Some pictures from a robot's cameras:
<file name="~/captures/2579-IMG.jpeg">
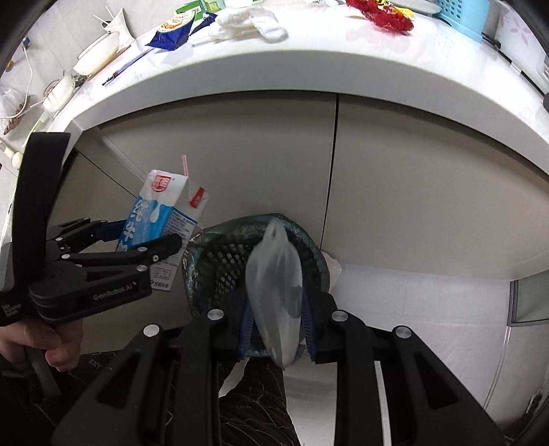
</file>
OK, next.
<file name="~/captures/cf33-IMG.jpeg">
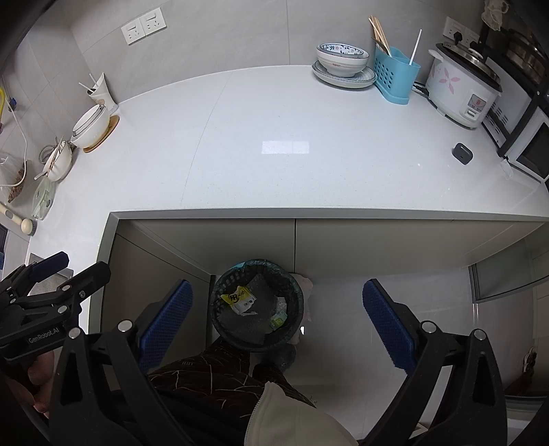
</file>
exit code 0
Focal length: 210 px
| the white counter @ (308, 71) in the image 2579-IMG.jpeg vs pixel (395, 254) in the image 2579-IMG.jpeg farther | Pixel (395, 254) in the image 2579-IMG.jpeg |
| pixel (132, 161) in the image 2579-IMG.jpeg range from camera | 0.346 m |
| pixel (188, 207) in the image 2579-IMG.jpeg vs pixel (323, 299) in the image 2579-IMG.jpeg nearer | Pixel (323, 299) in the image 2579-IMG.jpeg |
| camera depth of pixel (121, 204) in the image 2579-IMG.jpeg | 0.383 m |
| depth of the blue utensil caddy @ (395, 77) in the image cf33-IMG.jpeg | 0.392 m |
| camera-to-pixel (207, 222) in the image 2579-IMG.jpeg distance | 0.648 m |
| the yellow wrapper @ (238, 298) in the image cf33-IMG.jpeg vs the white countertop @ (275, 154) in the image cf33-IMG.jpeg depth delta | 0.229 m |
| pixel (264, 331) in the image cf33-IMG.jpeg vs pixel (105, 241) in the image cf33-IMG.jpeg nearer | Pixel (105, 241) in the image cf33-IMG.jpeg |
